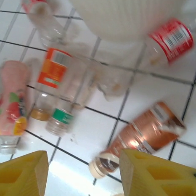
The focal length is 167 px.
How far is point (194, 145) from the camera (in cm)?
25.8
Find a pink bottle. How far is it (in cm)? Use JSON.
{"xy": [12, 107], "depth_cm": 35.0}
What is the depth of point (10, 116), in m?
0.34
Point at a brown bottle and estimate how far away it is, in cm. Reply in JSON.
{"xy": [142, 137], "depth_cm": 23.7}
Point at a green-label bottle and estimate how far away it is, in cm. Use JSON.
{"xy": [60, 116], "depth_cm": 31.0}
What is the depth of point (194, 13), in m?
0.30
